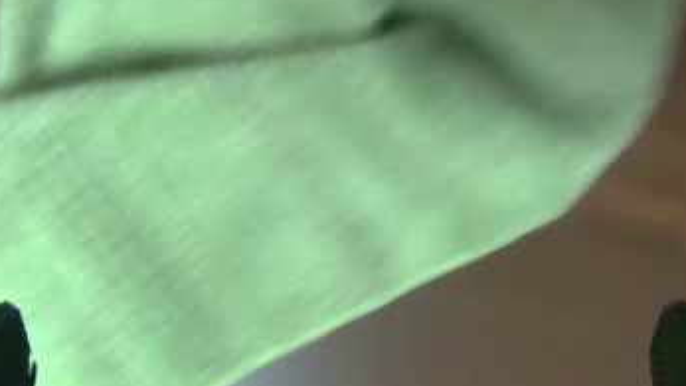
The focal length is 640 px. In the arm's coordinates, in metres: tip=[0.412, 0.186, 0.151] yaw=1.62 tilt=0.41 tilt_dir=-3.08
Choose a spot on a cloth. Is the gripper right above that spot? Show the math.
Cloth: pixel (329, 52)
Going straight down, the gripper lands at: (335, 201)
Error right in the picture ≈ -0.002 m
Error up in the picture ≈ 0.058 m
Picture right, in the arm's axes = (cos(yaw), sin(yaw)) = (cos(1.62), sin(1.62)) = (-0.049, 0.999)
Picture up, in the arm's axes = (-sin(yaw), cos(yaw)) = (-0.999, -0.049)
Move = error right · picture right + error up · picture up = -0.002 · (-0.049, 0.999) + 0.058 · (-0.999, -0.049) = (-0.058, -0.005) m
New position = tip + move = (0.412, 0.186) + (-0.058, -0.005) = (0.354, 0.181) m
Distance to move = √((-0.058)² + (-0.005)²) = 0.058 m
Lined up (within 0.02 m)? 0.058 ≥ 0.02, so no
